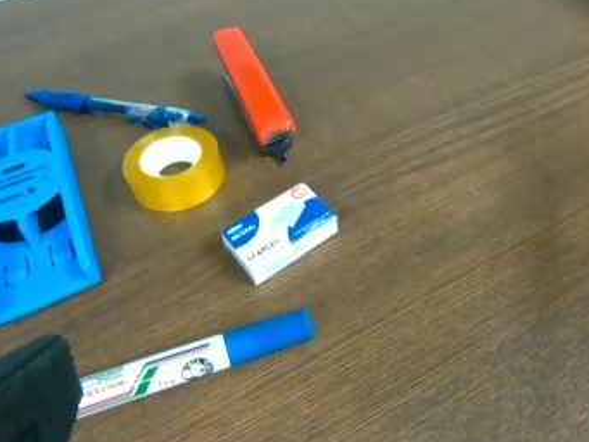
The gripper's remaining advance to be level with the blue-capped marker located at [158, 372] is 9.9 cm.
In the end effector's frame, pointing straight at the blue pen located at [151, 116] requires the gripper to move down.
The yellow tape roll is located 23.8 cm from the end effector's fingertips.
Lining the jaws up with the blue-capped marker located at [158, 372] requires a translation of 8.2 cm to the left and 10.7 cm down.
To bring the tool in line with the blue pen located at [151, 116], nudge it left.
